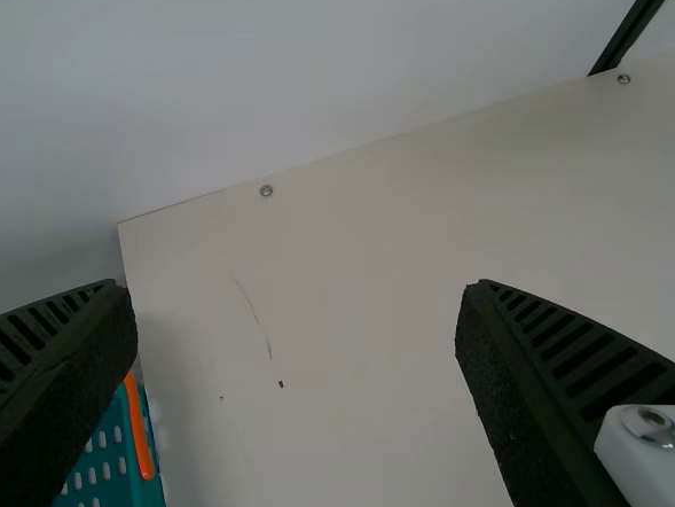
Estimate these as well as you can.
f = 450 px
The distance from the camera to the point at column 564, row 104 comes out to 51.9 cm.
Measured from the camera, the point at column 203, row 497 is 39.4 cm away.
distance from the point at column 507, row 86 to the point at column 259, row 127 is roughly 28.2 cm
Between the point at column 298, row 82 and the point at column 180, row 298, the greater distance from the camera belongs to the point at column 180, row 298.
